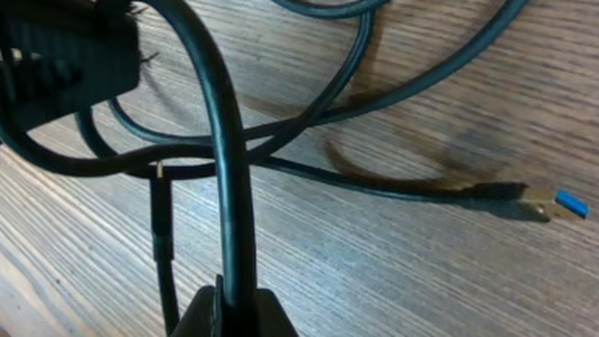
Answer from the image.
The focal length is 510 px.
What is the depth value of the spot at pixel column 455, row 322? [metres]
0.207 metres.
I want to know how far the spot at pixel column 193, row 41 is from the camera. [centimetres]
9.2 centimetres.
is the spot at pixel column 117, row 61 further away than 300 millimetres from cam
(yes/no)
No.
